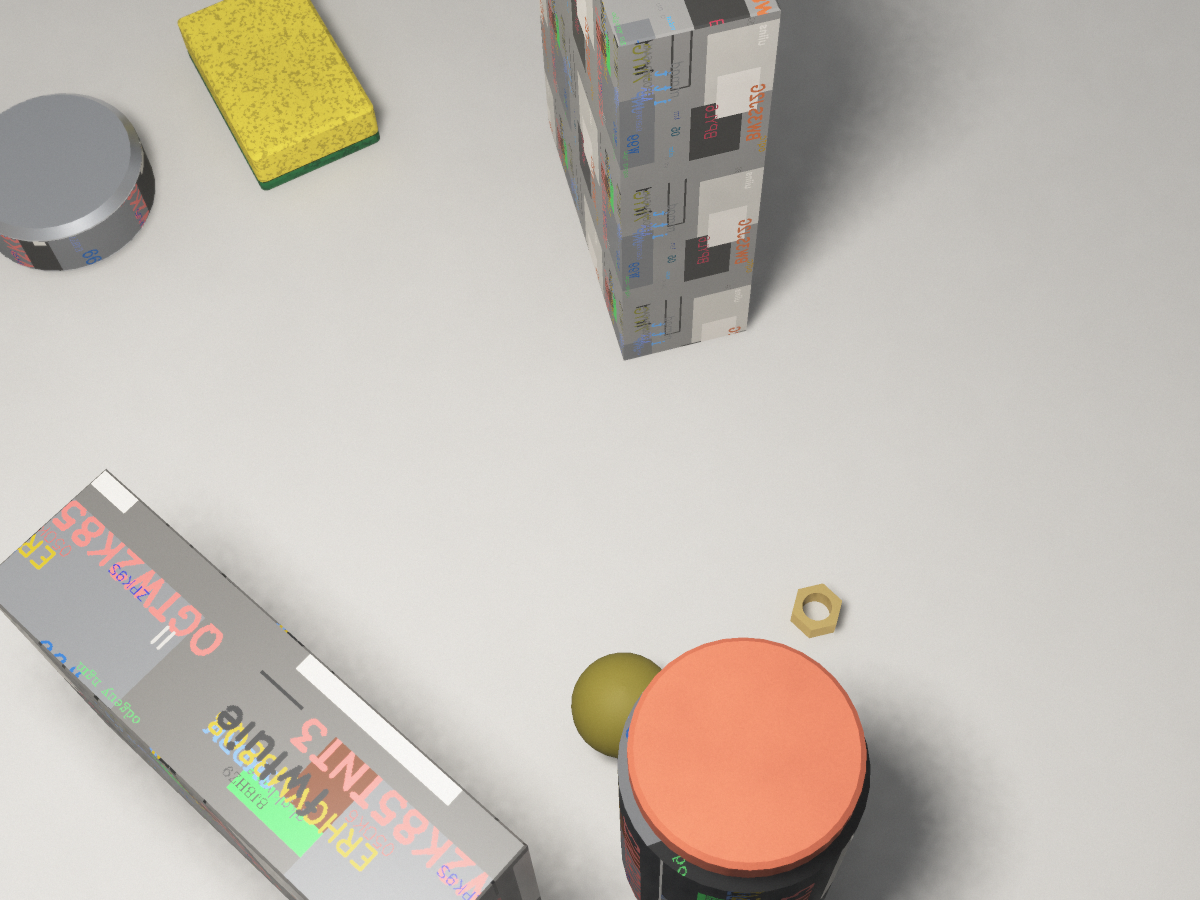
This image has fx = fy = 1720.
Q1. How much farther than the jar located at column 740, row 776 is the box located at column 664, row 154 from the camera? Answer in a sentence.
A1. Relative to the camera, the box located at column 664, row 154 is deeper than the jar located at column 740, row 776 by 91mm.

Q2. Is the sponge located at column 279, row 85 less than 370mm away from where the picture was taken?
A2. no

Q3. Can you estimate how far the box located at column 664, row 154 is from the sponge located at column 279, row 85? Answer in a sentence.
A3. Between the sponge located at column 279, row 85 and the box located at column 664, row 154, the distance is 261mm.

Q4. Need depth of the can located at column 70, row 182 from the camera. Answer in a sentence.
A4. The can located at column 70, row 182 sits 805mm from the camera.

